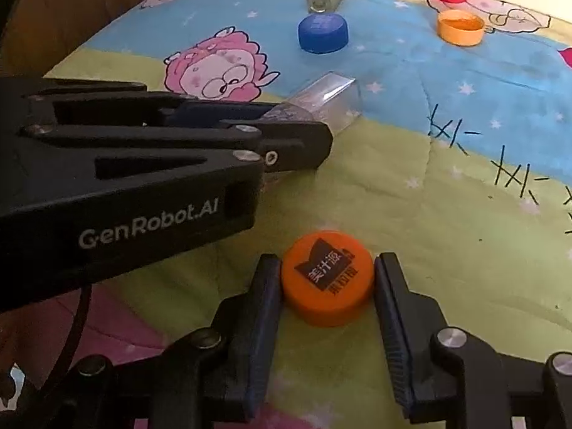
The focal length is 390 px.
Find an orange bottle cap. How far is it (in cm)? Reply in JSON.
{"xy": [328, 286], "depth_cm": 10.9}
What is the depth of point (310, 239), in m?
0.121
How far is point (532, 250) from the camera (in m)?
0.130
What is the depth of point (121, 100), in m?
0.123
